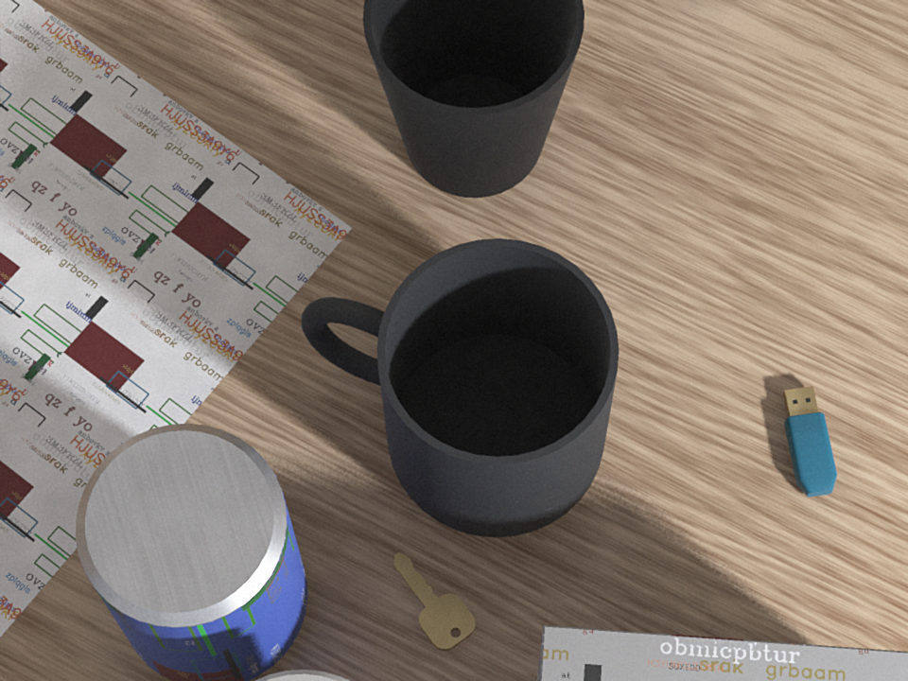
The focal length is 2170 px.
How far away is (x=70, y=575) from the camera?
0.86 m

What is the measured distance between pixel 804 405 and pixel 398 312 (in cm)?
18.0

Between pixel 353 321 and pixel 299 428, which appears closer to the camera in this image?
pixel 353 321

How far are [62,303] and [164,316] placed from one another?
0.04m

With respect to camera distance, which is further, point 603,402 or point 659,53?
point 659,53

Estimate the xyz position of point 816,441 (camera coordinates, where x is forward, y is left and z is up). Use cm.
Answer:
(87.0, -14.5, -4.0)

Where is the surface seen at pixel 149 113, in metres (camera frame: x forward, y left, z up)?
(0.936, 0.131, 0.098)

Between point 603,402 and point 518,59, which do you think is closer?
point 603,402

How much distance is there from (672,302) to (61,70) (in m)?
0.28

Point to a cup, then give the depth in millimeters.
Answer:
[474, 74], 937 millimeters

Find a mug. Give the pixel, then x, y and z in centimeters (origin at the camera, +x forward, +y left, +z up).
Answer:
(486,382), at (88.6, -1.3, -1.7)

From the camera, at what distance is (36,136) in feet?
3.06

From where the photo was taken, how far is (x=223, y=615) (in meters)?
0.75

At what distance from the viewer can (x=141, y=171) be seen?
0.93m

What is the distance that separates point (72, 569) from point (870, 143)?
37.9cm

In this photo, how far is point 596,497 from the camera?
87.2 cm

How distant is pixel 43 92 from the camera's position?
0.94 m

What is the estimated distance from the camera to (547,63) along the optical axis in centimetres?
89.4

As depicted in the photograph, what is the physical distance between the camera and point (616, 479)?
34.45 inches
